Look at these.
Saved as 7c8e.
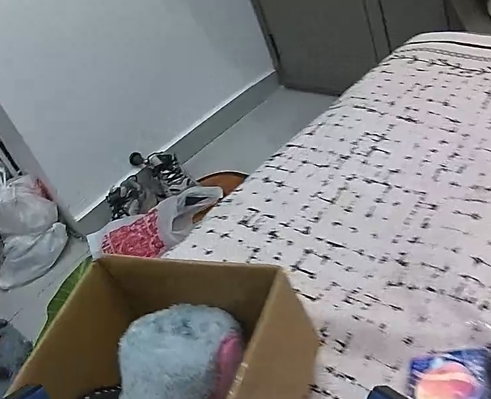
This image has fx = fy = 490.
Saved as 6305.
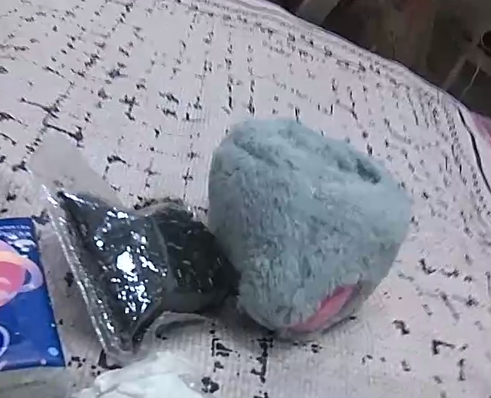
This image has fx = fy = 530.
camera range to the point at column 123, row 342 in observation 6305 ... 16 cm
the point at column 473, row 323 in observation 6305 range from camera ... 25 cm
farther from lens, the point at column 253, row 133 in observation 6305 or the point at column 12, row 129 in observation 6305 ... The point at column 12, row 129 in observation 6305
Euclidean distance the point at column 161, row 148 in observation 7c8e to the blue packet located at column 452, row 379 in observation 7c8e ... 136 cm
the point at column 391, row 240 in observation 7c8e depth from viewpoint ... 40 cm
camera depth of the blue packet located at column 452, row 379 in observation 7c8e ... 27 cm
